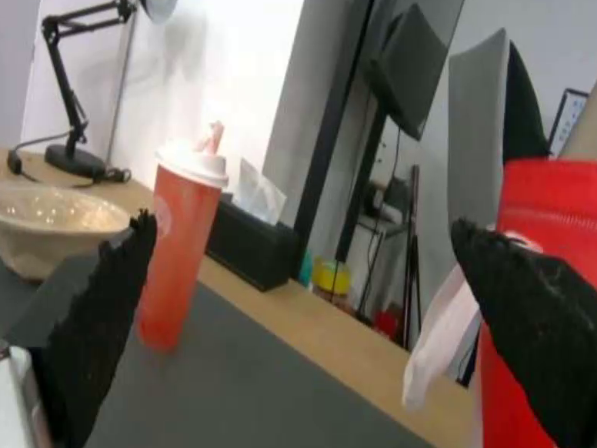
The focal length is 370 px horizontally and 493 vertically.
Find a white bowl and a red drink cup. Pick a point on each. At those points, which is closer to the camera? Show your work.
White bowl: pixel (33, 246), depth ≈ 46.0 cm
Red drink cup: pixel (191, 178), depth ≈ 41.3 cm
Comparison: 41.3 < 46.0
Closer to the camera: red drink cup
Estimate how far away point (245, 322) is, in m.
0.603
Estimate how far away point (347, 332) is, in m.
0.731
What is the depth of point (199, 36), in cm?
100.2
